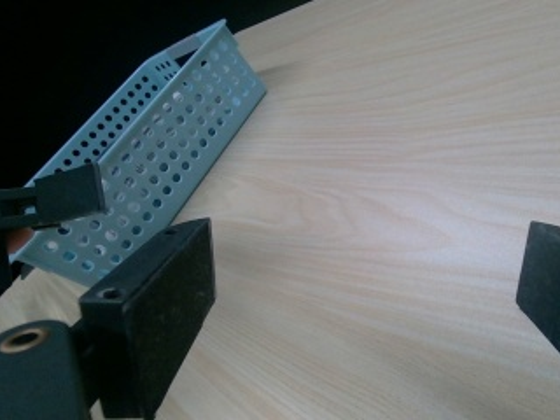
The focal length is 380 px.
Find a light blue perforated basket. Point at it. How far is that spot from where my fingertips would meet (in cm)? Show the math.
Where the fingertips would meet: at (358, 232), depth ≈ 11.2 cm
Light blue perforated basket: at (154, 137), depth ≈ 34.2 cm
Ahead = object depth − fingertip depth = 34.2 − 11.2 = 23.0 cm
Right of the fingertips ≈ -16.5 cm
Down from the fingertips ≈ -7.2 cm
Total distance = √(ahead² + right² + down²) = √(23.0² + (-16.5)² + (-7.2)²) = 29.2 cm
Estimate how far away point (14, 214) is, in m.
0.190
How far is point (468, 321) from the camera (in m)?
0.154
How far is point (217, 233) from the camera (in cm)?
30.8
